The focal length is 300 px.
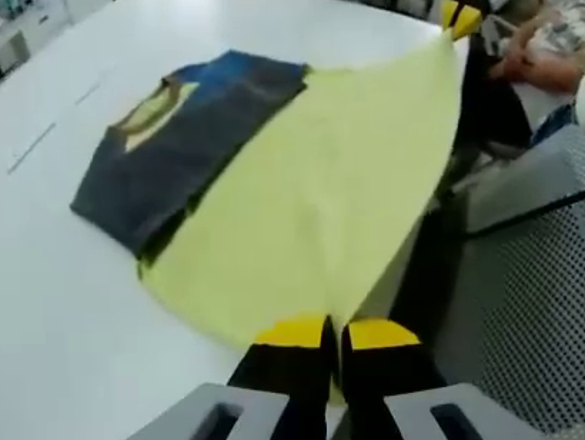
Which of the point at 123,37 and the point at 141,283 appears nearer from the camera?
the point at 141,283

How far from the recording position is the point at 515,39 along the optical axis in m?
0.687

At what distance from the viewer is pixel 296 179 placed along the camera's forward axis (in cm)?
29.2

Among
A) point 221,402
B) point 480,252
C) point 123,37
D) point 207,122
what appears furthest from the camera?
point 123,37

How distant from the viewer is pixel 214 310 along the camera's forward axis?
235mm

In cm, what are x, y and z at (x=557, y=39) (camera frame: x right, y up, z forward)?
(79.4, 53.6, 52.6)

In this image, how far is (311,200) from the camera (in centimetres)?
27.6

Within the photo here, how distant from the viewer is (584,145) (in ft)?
0.381

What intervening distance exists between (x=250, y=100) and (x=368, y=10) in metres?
0.412

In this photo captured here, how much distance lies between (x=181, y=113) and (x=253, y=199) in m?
0.176

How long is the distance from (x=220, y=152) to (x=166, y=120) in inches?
4.21

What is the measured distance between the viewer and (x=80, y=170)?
326mm

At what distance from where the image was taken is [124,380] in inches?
8.06

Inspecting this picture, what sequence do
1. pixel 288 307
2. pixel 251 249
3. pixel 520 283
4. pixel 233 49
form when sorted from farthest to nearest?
pixel 233 49 → pixel 251 249 → pixel 288 307 → pixel 520 283

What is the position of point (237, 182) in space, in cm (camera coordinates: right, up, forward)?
(-5.5, 3.7, 29.9)

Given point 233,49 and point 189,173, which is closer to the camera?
point 189,173

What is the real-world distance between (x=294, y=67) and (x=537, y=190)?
14.12 inches

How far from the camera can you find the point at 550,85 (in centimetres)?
58.3

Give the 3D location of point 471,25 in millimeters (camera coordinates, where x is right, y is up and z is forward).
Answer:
(180, 199, 223)

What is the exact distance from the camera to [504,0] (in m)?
0.197

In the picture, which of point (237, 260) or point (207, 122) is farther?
point (207, 122)

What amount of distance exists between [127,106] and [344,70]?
0.329 meters

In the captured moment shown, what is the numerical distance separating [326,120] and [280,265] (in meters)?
0.173
